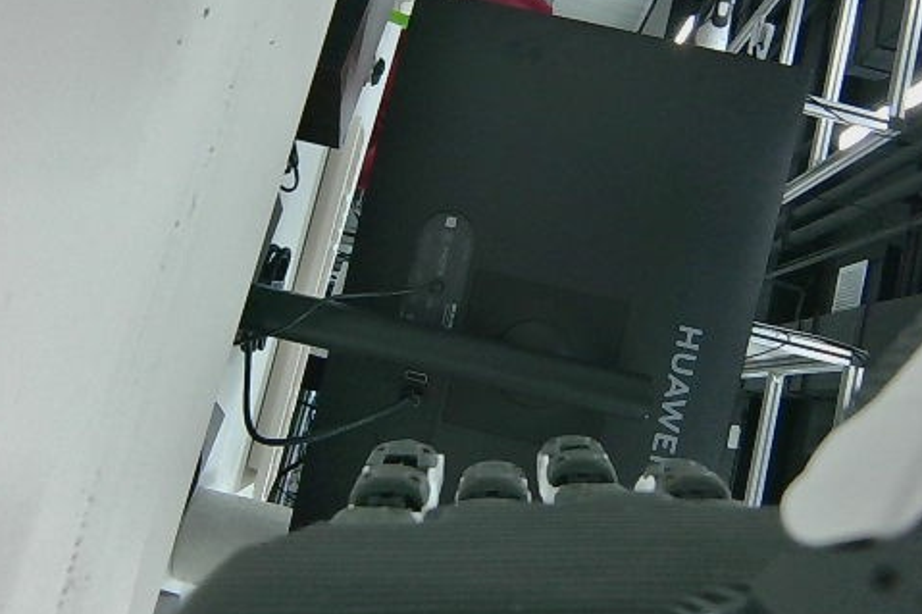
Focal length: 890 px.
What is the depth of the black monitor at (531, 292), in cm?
68.2
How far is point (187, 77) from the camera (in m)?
0.378
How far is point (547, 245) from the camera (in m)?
0.680
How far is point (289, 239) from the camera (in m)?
0.868
